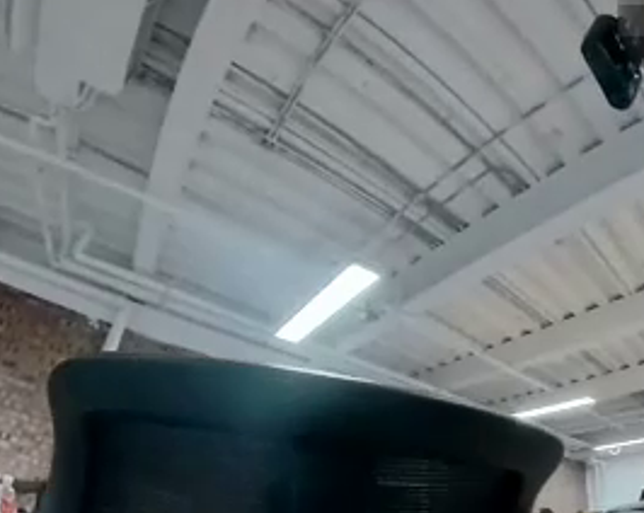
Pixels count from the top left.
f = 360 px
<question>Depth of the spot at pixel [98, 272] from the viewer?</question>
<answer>The depth is 2.95 m.</answer>
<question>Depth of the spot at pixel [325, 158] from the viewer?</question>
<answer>The depth is 2.31 m.</answer>
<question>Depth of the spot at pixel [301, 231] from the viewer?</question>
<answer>The depth is 2.86 m.</answer>
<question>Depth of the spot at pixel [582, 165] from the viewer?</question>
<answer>The depth is 1.79 m.</answer>
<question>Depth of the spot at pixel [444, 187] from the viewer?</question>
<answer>The depth is 2.29 m.</answer>
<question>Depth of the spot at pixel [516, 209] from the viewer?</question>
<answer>The depth is 2.12 m.</answer>
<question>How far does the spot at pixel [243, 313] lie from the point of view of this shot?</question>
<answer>The depth is 3.92 m.</answer>
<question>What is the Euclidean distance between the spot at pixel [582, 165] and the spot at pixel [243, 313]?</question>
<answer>It comes to 3.32 m.</answer>
